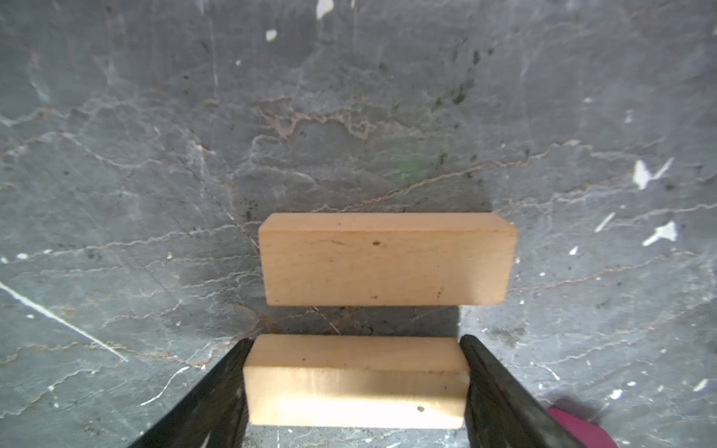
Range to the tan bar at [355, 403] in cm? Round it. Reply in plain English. In camera coordinates, the tan bar at [355, 403] has a depth of 8 cm.
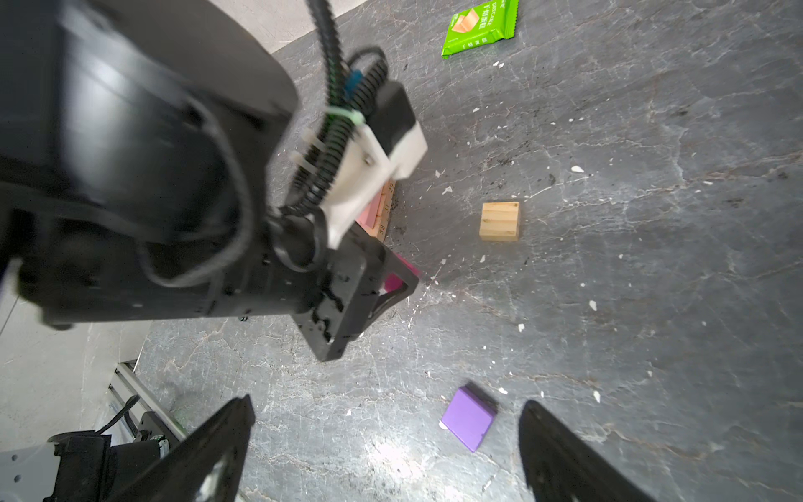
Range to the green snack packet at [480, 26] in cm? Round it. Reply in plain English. In camera coordinates, the green snack packet at [480, 26] has a depth of 31 cm.
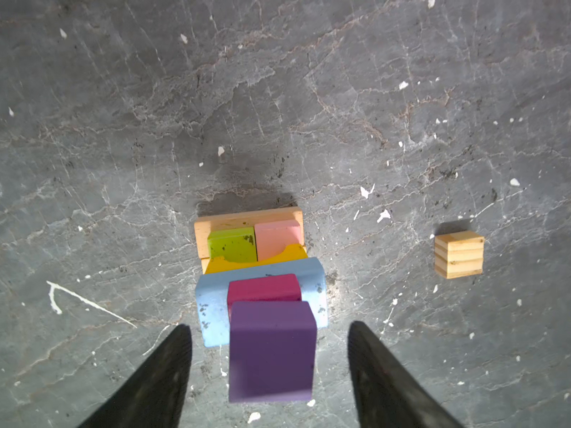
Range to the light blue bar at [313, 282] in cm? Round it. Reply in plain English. In camera coordinates, the light blue bar at [313, 282] has a depth of 11 cm.
